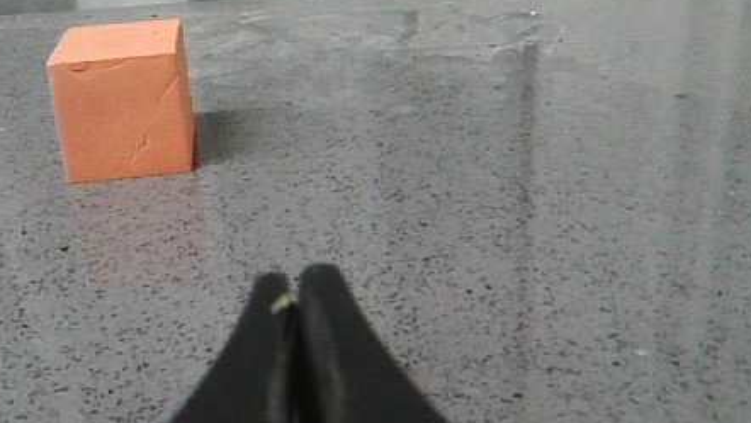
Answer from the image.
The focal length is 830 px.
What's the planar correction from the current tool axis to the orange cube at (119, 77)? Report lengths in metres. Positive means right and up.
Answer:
-0.086, -0.054
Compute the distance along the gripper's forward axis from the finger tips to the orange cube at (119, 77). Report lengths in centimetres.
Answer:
27.1
